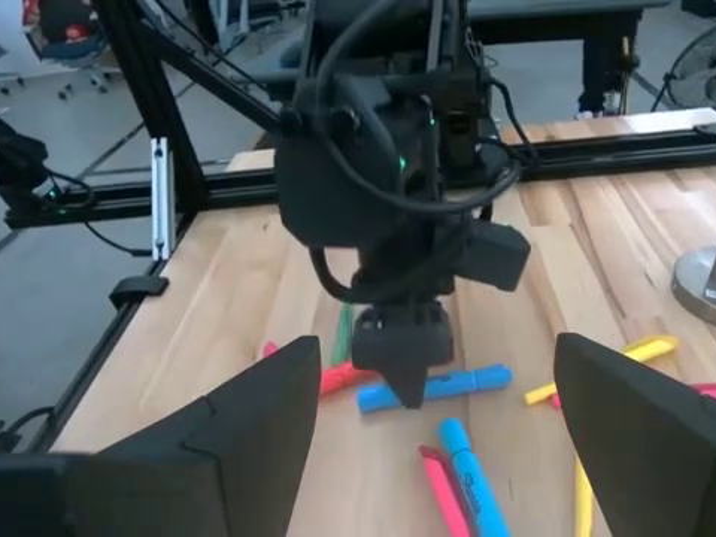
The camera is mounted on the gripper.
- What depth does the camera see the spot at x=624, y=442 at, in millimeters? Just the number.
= 77
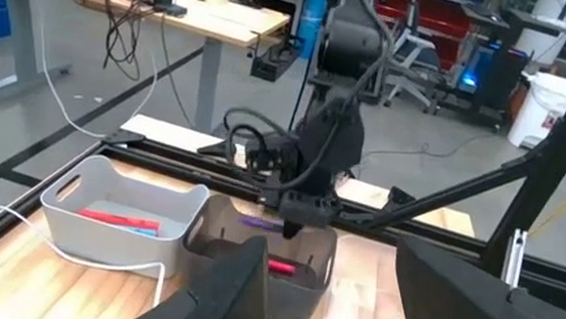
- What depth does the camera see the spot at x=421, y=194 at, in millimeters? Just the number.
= 2657
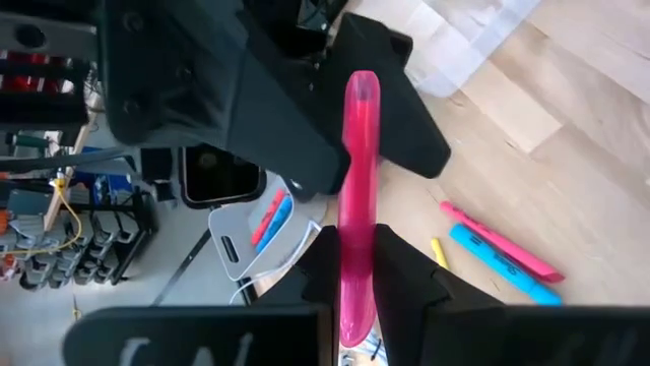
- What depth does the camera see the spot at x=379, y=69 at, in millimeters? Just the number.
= 122
